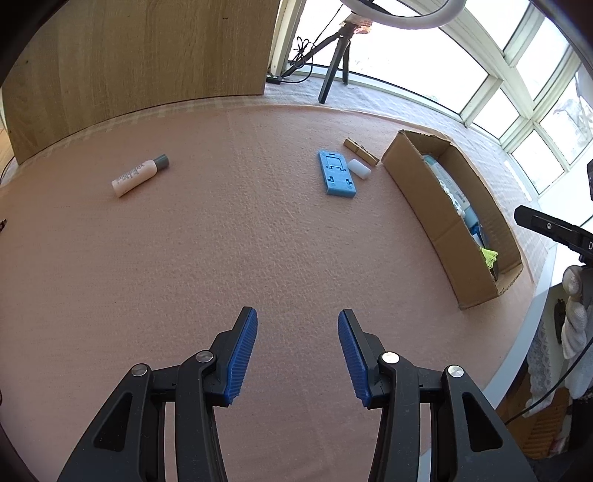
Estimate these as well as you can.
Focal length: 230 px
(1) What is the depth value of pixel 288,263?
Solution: 20.7 centimetres
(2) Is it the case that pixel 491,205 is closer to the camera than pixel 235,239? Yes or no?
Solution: no
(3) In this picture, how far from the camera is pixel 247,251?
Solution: 20.2 centimetres
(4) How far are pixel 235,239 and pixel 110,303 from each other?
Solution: 13.5 centimetres
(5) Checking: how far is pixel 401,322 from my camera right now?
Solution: 20.9 centimetres
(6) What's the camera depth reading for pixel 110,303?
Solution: 14.7 centimetres
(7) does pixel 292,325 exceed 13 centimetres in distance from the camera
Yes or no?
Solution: yes
